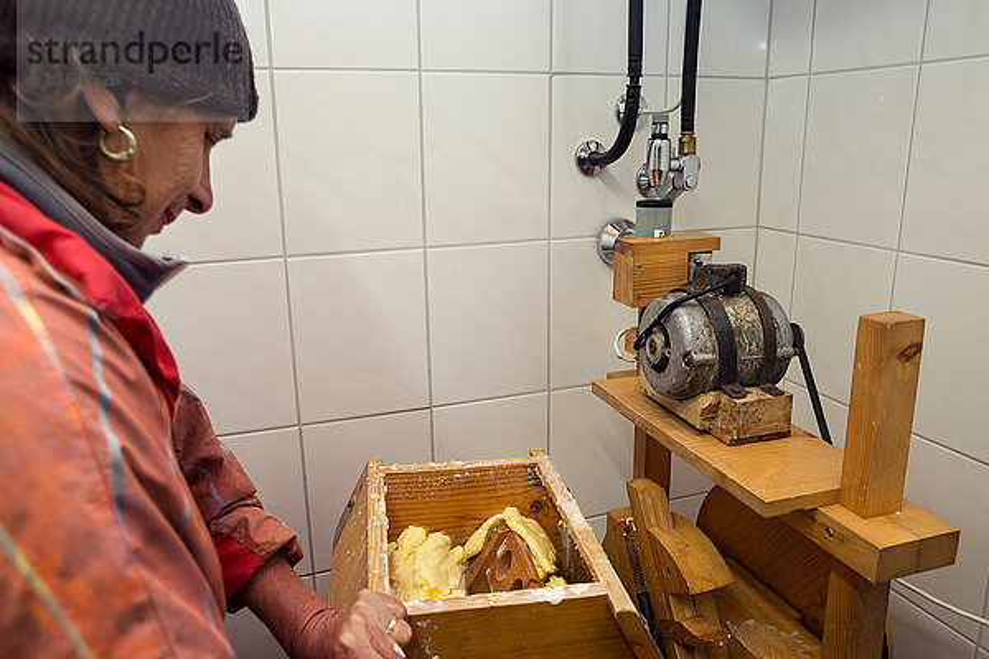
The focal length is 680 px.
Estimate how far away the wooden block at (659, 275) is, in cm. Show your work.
Endpoints: (614, 254), (720, 247)
Real size ≈ 16.7 cm
Size in the image = √((720 - 614)² + (254 - 247)²) = 106 px
Distance = focal length × real size / size in the image = 680 × 16.7 / 106 = 107.1 cm
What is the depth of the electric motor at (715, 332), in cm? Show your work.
Endpoints: (634, 343), (796, 343)
Real size ≈ 22.1 cm
Size in the image = 796 - 634 = 162 px
Distance = focal length × real size / size in the image = 680 × 22.1 / 162 = 92.8 cm
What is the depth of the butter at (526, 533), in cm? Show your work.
Endpoints: (462, 546), (556, 568)
Real size ≈ 13.5 cm
Size in the image = √((556 - 462)² + (568 - 546)²) = 97 px
Distance = focal length × real size / size in the image = 680 × 13.5 / 97 = 94.6 cm
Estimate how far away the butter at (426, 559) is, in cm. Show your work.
Endpoints: (418, 526), (418, 601)
Real size ≈ 10.0 cm
Size in the image = 601 - 526 = 75 px
Distance = focal length × real size / size in the image = 680 × 10.0 / 75 = 90.7 cm
